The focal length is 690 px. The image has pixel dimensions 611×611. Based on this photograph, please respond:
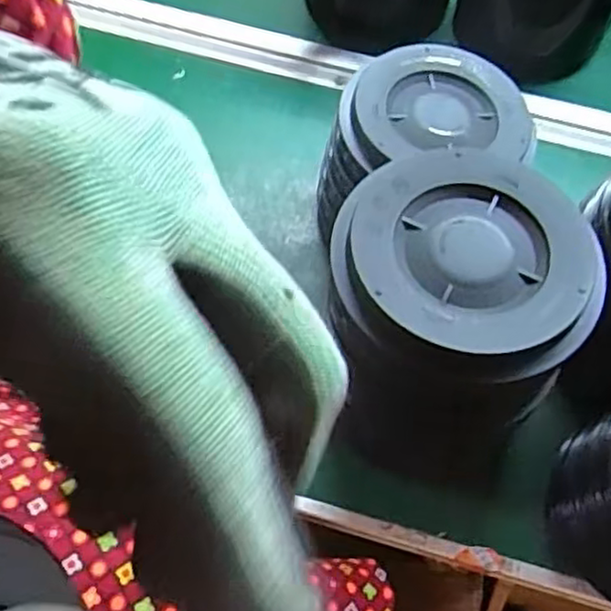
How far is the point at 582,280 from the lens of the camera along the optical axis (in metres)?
0.296

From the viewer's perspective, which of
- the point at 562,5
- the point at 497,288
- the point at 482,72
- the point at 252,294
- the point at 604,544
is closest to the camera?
the point at 252,294

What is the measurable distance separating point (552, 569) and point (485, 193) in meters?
0.227

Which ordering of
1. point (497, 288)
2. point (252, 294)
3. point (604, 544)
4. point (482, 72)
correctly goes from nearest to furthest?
1. point (252, 294)
2. point (497, 288)
3. point (604, 544)
4. point (482, 72)

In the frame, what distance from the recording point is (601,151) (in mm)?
548

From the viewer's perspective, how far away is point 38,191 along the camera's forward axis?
0.088 metres

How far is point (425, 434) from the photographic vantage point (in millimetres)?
408

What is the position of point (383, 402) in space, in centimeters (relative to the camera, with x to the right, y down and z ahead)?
(4.7, 5.8, 40.7)

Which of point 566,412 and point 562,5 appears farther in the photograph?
point 562,5

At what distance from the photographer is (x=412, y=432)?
0.408 meters

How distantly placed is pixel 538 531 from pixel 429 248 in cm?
20.5

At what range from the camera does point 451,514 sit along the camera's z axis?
40.2 centimetres

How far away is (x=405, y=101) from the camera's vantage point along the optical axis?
1.395ft

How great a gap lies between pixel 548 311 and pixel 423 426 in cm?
14.3

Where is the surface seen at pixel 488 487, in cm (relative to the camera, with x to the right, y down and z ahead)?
(10.9, 10.8, 40.5)

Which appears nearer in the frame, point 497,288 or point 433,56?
point 497,288

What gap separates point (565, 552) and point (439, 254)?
0.707 feet

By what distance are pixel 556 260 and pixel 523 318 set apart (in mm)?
38

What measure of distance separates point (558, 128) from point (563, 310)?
1.034 ft

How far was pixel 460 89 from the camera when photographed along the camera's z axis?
0.432m

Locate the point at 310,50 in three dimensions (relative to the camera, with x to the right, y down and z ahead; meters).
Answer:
(0.004, -0.213, 0.576)

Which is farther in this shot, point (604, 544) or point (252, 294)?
point (604, 544)

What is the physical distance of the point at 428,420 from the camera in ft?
1.338
